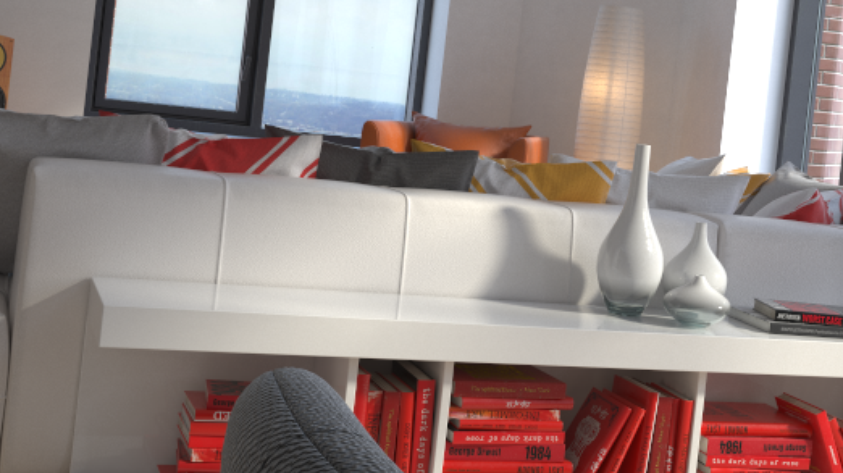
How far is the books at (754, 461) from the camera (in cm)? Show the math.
Edges: (698, 458), (810, 463)
Real span ≈ 26.3 cm
Span in pixels = √((810 − 698)² + (463 − 458)²) = 112 px
Focal length ≈ 1430 px
Distance = focal length × real span / span in pixels = 1430 × 26.3 / 112 = 335.8 cm
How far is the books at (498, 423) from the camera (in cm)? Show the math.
Edges: (447, 422), (562, 422)
Real span ≈ 25.2 cm
Span in pixels = 562 − 447 = 115 px
Distance = focal length × real span / span in pixels = 1430 × 25.2 / 115 = 313.4 cm
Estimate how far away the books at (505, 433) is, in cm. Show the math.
Edges: (447, 431), (565, 433)
Real span ≈ 26.0 cm
Span in pixels = √((565 − 447)² + (433 − 431)²) = 118 px
Distance = focal length × real span / span in pixels = 1430 × 26.0 / 118 = 315.1 cm
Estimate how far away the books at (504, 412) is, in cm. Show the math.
Edges: (448, 412), (560, 414)
Real span ≈ 24.6 cm
Span in pixels = √((560 − 448)² + (414 − 412)²) = 112 px
Distance = focal length × real span / span in pixels = 1430 × 24.6 / 112 = 314.1 cm
